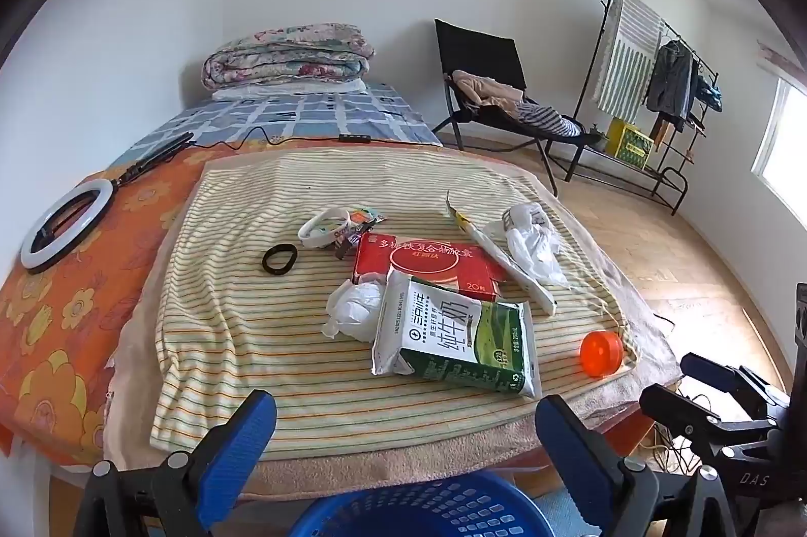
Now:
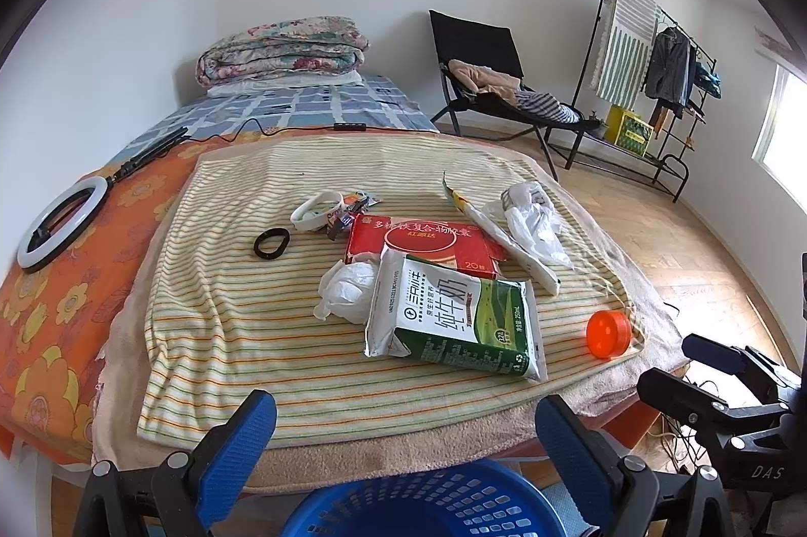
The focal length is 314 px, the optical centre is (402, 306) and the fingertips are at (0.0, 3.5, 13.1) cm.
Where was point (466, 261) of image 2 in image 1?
[467, 282]
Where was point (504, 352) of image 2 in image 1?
[501, 371]
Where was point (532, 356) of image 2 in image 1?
[528, 375]
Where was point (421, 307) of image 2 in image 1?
[425, 328]
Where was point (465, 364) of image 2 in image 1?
[465, 382]
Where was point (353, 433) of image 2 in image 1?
[359, 446]
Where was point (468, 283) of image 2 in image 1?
[469, 306]
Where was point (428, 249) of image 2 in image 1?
[432, 270]
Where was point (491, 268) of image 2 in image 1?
[491, 289]
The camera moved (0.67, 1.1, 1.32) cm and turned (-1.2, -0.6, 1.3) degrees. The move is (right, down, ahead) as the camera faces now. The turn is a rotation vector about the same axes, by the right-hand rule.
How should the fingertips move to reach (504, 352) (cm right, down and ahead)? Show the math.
Same point in image 1: (501, 371)
Lens distortion: too large to triangulate
Depth by eye: about 22.2 cm
Right of the camera: about 7.5 cm
Down from the camera: about 3.4 cm
Offset = (right, down, depth) - fingertips = (7.5, 3.4, 22.2) - (0.0, 3.5, 13.1) = (7.5, -0.1, 9.1) cm
Would the fingertips close on that exact spot? no
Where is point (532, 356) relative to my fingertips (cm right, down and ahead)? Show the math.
Same point in image 1: (528, 375)
Lens distortion: too large to triangulate
Depth by eye: about 23.4 cm
Right of the camera: about 10.4 cm
Down from the camera: about 4.0 cm
Offset = (right, down, depth) - fingertips = (10.4, 4.0, 23.4) - (0.0, 3.5, 13.1) = (10.4, 0.5, 10.3) cm
Would the fingertips close on that exact spot? no
